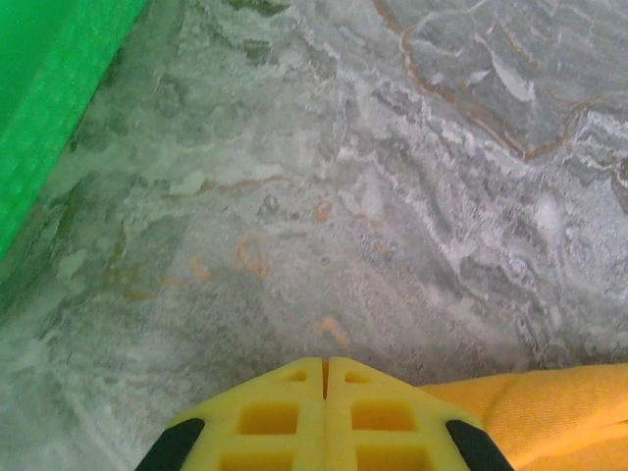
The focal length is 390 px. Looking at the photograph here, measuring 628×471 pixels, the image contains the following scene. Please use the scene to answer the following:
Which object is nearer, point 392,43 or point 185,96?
point 185,96

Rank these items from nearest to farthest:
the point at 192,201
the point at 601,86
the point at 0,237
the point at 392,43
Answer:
the point at 0,237 → the point at 192,201 → the point at 392,43 → the point at 601,86

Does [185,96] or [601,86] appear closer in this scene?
[185,96]

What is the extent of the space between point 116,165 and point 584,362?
21.6cm

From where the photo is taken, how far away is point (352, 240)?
0.516 ft

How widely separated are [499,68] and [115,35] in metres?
0.171

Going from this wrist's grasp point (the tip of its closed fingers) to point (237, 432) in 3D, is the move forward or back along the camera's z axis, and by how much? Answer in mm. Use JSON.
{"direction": "back", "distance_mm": 27}

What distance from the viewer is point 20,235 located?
0.129 meters

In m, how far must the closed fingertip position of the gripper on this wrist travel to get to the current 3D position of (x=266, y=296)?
0.058

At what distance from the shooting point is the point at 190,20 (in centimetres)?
15.5

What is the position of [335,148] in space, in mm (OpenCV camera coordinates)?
(7, -37, 162)

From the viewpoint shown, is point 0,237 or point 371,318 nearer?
point 0,237

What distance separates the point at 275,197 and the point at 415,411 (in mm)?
102

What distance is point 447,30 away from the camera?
185 millimetres

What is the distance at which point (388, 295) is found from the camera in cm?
15.7

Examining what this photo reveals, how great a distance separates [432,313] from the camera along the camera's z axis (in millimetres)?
161

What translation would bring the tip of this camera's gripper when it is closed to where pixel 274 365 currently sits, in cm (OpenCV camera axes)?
(-1.8, 1.3, 5.0)

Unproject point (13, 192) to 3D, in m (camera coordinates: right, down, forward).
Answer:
(-0.088, -0.013, 0.110)

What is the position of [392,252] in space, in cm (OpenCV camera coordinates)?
(3.1, 0.7, 16.1)

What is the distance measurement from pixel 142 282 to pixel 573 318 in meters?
0.187

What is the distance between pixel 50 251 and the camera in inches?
5.15

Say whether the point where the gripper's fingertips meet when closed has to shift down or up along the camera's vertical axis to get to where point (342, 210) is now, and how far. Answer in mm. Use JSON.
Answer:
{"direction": "up", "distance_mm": 46}

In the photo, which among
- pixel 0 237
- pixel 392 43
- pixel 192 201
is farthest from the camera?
pixel 392 43

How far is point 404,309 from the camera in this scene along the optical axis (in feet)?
0.519

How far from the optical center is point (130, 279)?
136 millimetres

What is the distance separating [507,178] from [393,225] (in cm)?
6.4
